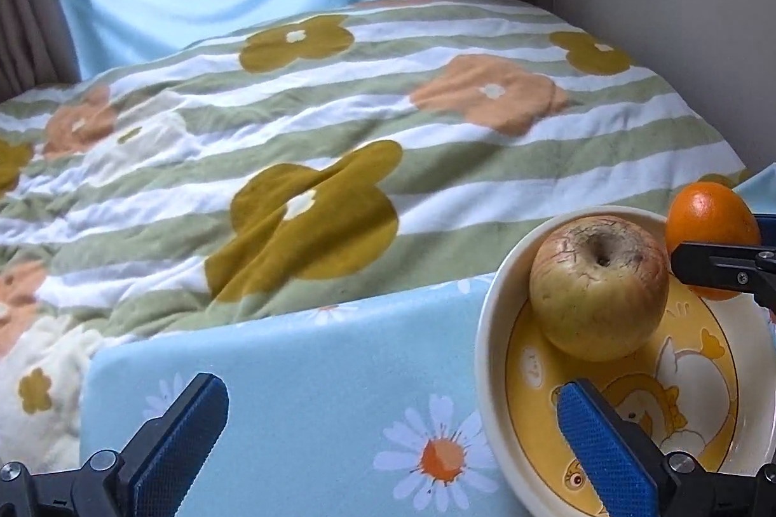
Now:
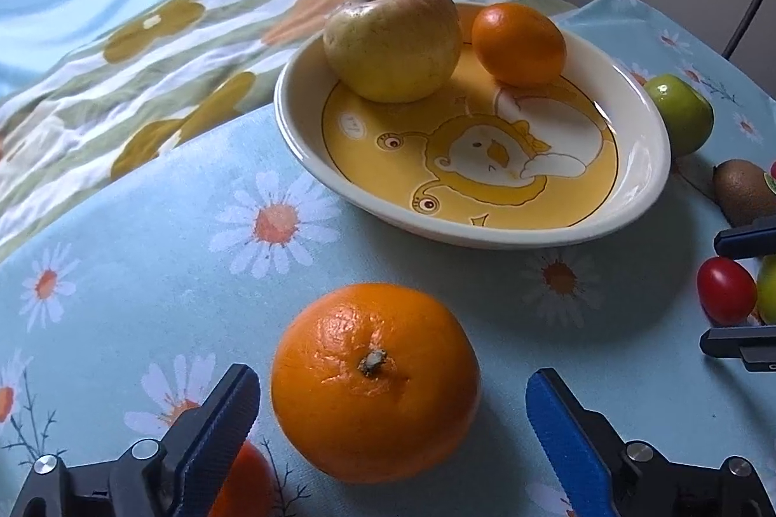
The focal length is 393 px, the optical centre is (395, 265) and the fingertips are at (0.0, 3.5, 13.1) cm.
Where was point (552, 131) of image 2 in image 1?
[693, 401]
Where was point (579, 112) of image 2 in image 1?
[720, 374]
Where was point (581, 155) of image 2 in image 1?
[706, 432]
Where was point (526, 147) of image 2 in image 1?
[668, 421]
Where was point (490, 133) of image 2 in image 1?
[646, 401]
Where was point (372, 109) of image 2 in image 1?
[553, 352]
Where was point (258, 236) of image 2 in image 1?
[424, 468]
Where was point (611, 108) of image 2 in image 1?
[745, 378]
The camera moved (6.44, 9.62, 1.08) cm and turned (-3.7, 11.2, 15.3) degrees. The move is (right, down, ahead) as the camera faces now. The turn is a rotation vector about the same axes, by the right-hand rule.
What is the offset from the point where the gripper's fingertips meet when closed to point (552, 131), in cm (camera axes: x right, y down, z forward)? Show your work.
In image 1: (693, 401)
Lens distortion: too large to triangulate
Depth ≈ 19.2 cm
Right of the camera ≈ 8.5 cm
Down from the camera ≈ -7.3 cm
From the fingertips = (right, down, depth) - fingertips = (8.5, -7.3, 19.2) - (0.0, 3.5, 13.1) = (8.5, -10.8, 6.1) cm
Between the fingers? no
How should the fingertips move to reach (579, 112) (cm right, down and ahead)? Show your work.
In image 1: (720, 374)
Lens distortion: too large to triangulate
Depth ≈ 20.2 cm
Right of the camera ≈ 11.0 cm
Down from the camera ≈ -9.1 cm
From the fingertips = (right, down, depth) - fingertips = (11.0, -9.1, 20.2) - (0.0, 3.5, 13.1) = (11.0, -12.6, 7.1) cm
Between the fingers? no
